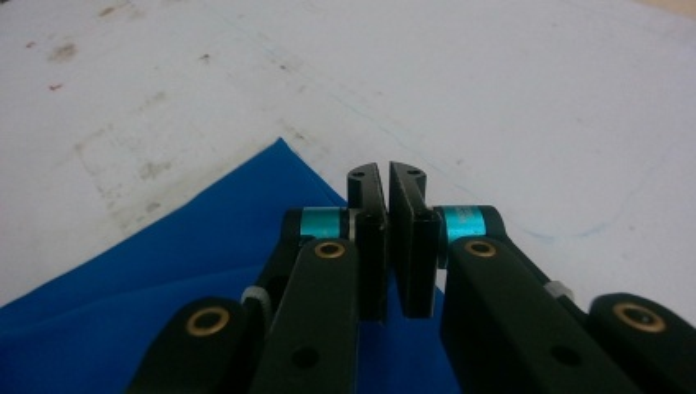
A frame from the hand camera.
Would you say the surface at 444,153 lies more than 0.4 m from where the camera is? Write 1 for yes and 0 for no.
0
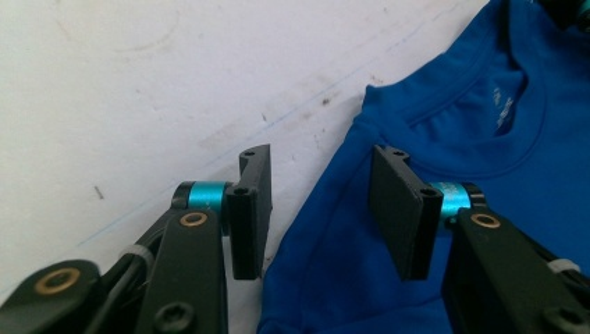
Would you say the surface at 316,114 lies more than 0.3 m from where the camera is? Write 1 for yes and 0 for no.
0
